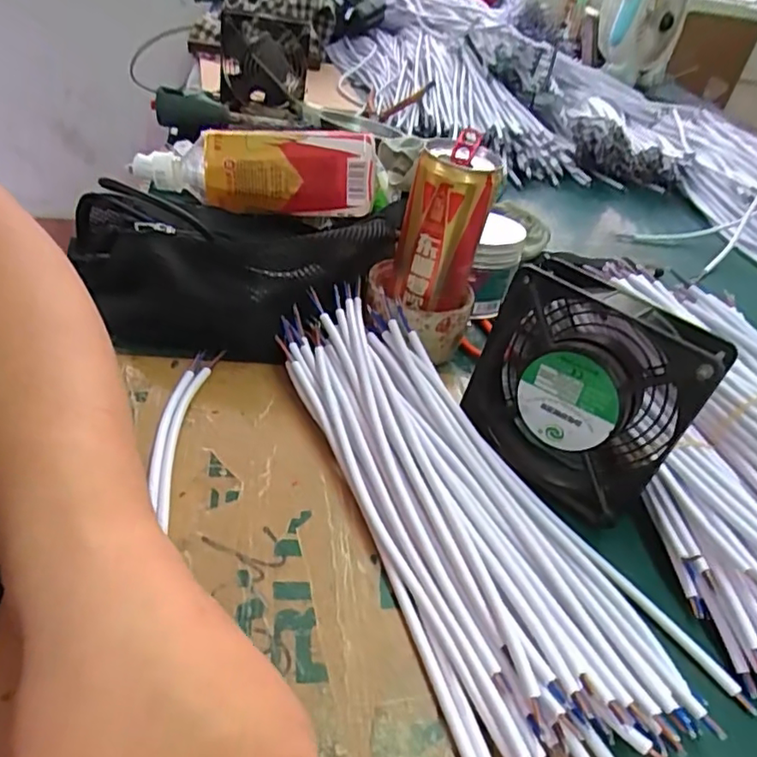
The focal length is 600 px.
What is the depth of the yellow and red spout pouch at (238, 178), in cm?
49.2
